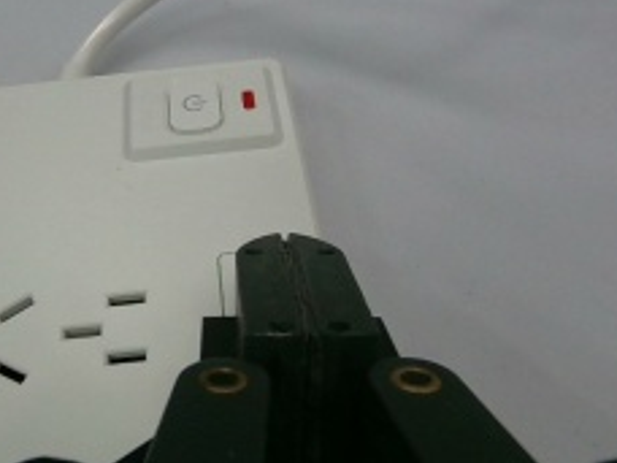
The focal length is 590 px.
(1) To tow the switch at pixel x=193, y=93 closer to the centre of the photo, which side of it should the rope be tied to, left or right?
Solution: Right
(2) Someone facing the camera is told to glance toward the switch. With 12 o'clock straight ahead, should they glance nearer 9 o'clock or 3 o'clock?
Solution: 3 o'clock
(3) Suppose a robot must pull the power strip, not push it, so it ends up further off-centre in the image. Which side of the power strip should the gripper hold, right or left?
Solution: Left
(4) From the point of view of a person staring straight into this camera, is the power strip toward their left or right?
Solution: Right
